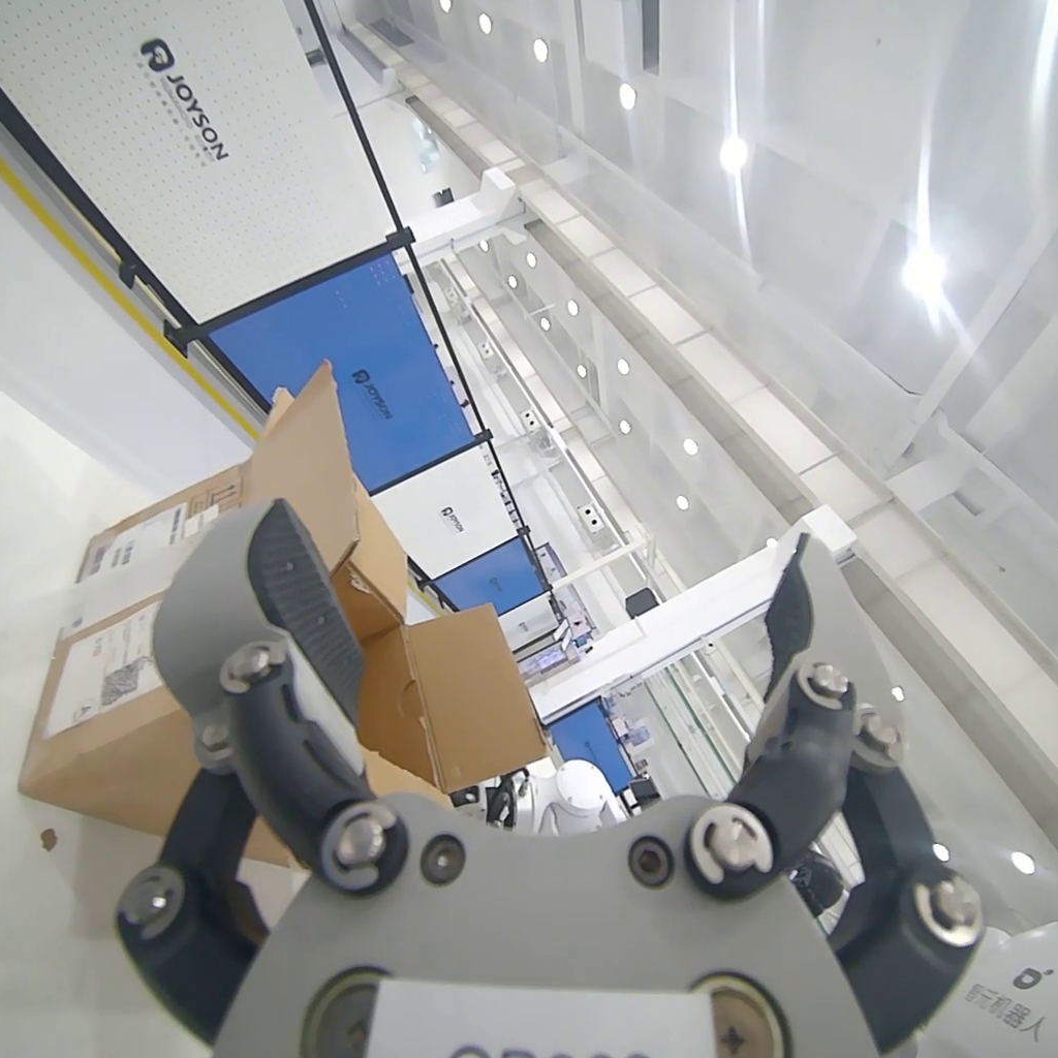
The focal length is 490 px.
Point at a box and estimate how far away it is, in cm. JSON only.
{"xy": [445, 699], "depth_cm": 57.5}
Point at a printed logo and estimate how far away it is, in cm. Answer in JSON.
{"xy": [175, 90], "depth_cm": 158.0}
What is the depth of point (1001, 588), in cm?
414.5
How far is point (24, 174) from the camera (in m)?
1.548
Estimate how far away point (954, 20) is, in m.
2.643
